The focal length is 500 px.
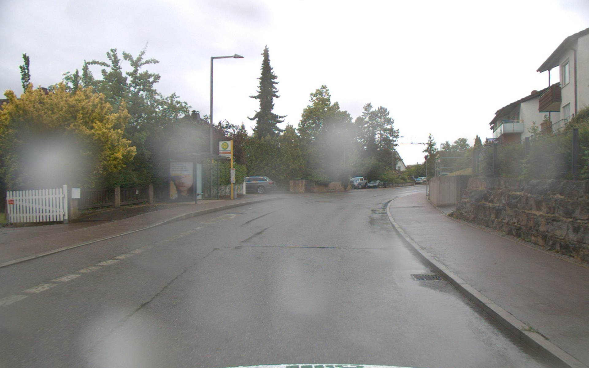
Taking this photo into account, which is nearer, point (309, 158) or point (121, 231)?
point (121, 231)

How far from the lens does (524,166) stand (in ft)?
40.7

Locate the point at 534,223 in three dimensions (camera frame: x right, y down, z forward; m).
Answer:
(5.28, 0.91, 11.11)

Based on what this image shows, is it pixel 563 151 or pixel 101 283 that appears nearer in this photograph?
pixel 101 283

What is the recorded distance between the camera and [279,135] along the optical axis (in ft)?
181

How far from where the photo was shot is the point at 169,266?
856 cm

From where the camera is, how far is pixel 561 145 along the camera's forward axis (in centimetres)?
1137

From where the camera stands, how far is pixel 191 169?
2396cm

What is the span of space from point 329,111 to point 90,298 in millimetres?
49247

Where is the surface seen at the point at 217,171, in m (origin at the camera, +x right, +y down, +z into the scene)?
(-5.10, -0.58, 30.85)

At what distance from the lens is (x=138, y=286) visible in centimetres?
696

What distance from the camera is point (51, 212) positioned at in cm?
1604

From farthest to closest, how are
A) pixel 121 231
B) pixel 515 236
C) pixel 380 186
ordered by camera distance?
pixel 380 186
pixel 121 231
pixel 515 236

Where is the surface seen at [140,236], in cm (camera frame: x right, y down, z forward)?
(-403, 134, 1252)

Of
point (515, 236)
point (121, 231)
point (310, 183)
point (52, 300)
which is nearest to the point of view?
point (52, 300)

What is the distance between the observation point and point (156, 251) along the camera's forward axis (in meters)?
10.0

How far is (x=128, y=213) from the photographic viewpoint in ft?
58.0

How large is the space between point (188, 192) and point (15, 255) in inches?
585

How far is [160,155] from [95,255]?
1438 cm

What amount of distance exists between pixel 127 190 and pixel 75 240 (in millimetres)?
10031

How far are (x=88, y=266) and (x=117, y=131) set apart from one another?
31.8ft

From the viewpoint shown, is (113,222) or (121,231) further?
(113,222)

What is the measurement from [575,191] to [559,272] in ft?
8.71
